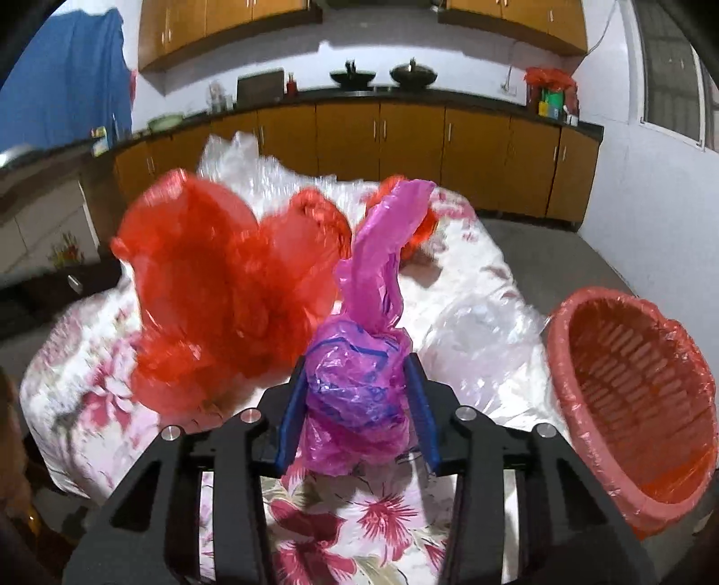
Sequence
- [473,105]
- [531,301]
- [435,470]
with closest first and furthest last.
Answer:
[435,470], [531,301], [473,105]

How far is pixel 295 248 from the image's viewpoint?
0.546 ft

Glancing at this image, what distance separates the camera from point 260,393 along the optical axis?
163 millimetres

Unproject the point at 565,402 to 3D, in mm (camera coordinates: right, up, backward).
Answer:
(139, -74, -137)

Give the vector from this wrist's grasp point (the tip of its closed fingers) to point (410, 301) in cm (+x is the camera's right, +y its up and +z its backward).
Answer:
(4.3, 2.9, -10.6)

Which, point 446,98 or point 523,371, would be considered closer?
point 523,371

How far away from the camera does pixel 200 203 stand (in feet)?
0.42

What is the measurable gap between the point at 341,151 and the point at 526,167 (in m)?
1.19

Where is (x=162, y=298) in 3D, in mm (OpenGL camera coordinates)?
(-107, -3, -123)

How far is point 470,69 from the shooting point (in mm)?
1472

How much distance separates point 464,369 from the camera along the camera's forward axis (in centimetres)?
17.3

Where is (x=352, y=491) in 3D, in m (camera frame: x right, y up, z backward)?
(-0.003, -0.100, -0.114)

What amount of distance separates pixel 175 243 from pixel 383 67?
221.8cm

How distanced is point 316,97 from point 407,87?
1.995 ft

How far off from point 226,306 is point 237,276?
0.062 feet

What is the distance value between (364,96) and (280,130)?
0.56 metres

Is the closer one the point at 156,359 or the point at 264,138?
the point at 156,359

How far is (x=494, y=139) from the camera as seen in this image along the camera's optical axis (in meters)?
1.34

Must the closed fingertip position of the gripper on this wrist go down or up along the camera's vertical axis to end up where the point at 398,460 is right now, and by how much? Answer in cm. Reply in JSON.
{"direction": "down", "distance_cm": 5.2}

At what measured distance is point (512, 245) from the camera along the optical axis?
4.630ft

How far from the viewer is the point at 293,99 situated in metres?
1.35

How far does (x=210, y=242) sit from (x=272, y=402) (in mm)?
97

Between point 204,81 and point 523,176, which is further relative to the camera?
point 204,81

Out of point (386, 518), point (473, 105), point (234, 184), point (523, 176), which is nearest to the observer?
point (386, 518)

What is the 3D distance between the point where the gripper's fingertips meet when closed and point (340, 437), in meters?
0.04

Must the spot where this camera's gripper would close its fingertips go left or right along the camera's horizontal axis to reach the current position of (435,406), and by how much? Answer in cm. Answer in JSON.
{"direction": "right", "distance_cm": 2.3}

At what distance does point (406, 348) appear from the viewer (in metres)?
0.12
